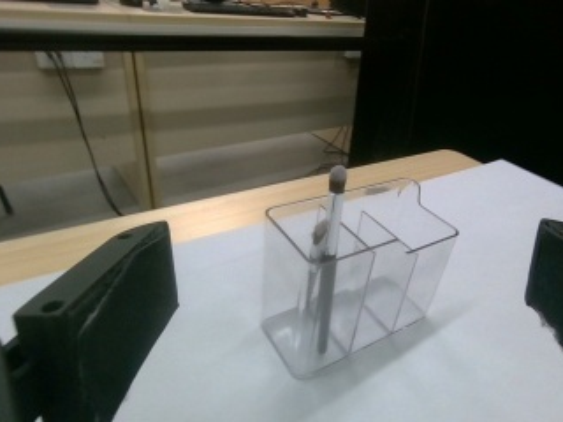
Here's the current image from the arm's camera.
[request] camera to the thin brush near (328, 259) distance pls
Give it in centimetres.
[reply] ~20.0 cm
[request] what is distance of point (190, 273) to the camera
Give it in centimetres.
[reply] ~33.3 cm
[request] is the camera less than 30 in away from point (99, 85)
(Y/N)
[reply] N
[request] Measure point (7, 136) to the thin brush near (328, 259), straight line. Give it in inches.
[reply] ~51.5 in
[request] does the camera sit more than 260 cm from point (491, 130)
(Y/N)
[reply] N
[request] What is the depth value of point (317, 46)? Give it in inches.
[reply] ~46.3 in
